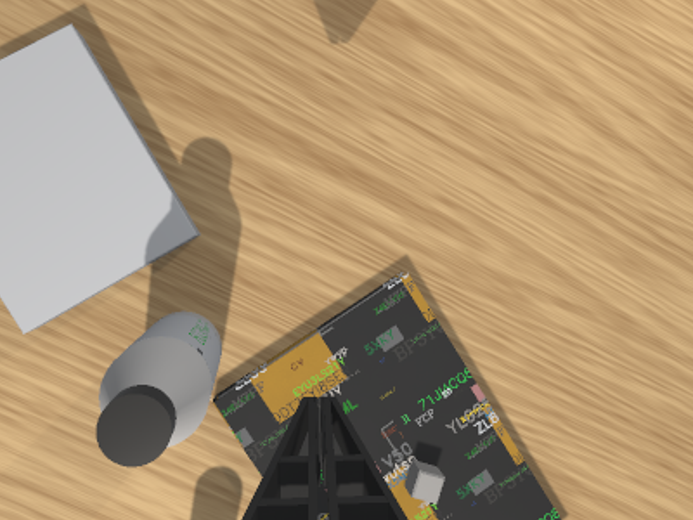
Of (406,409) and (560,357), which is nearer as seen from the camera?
(406,409)

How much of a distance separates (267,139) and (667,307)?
1.100 ft

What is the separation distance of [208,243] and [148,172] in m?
0.063

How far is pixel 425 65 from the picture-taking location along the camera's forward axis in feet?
1.241

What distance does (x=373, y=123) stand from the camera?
1.225 feet

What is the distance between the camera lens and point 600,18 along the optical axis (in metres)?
0.401

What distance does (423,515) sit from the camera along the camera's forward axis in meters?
0.378

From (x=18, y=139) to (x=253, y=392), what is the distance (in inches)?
8.69

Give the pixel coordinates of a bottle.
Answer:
(158, 389)

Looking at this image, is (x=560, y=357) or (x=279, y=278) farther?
(x=560, y=357)

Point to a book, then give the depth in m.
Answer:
(404,423), 0.372 m

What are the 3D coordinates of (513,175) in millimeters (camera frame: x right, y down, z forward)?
(125, -63, 394)

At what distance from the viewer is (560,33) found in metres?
0.396

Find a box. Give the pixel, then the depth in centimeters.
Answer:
(45, 177), 31.3 centimeters

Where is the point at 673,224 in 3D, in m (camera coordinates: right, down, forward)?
(0.254, -0.028, 0.420)

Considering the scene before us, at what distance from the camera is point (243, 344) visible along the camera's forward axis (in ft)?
1.196

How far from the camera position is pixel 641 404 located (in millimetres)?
422

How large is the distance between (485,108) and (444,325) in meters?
0.164

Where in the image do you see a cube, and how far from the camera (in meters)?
(425, 482), 0.357 meters

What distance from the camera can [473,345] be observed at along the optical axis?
39.5 centimetres
